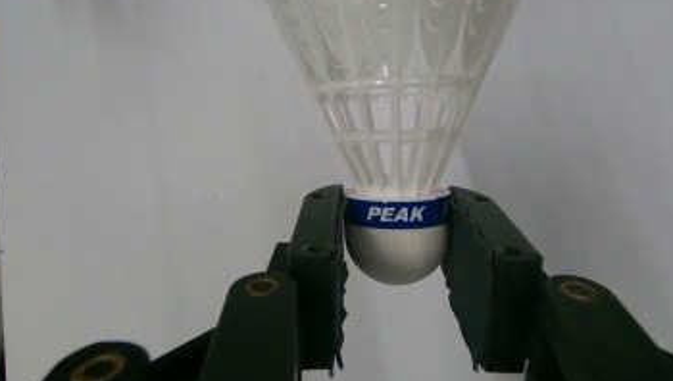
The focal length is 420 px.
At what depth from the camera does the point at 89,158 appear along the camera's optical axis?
9.65 inches

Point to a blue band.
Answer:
(398, 212)

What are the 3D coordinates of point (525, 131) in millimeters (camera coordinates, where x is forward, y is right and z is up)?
(210, 97, 30)

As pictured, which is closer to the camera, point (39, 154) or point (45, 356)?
point (45, 356)

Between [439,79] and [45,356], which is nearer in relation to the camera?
[439,79]

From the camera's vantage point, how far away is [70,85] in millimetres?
258

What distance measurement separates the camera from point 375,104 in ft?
0.267

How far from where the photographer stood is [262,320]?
0.061 meters

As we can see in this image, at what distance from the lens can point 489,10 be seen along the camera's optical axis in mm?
76

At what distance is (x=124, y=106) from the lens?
248 millimetres

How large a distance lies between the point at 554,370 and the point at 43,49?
320 mm

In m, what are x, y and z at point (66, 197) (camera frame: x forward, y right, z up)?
(0.242, -0.153, -0.004)

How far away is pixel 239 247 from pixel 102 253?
0.255 feet

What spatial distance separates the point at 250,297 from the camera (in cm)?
6.7

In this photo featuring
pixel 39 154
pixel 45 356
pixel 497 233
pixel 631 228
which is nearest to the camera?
pixel 497 233

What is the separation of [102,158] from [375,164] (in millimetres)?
211

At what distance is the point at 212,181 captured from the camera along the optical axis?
9.05 inches

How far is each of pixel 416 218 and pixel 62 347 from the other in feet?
0.736
